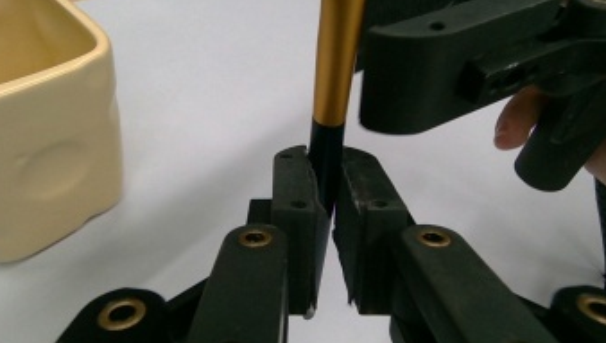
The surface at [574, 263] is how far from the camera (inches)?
13
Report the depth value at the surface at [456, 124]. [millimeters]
399
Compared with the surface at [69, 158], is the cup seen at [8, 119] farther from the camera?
No
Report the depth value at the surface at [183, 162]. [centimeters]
27
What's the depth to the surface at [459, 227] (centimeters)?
31
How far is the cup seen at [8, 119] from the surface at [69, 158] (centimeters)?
4
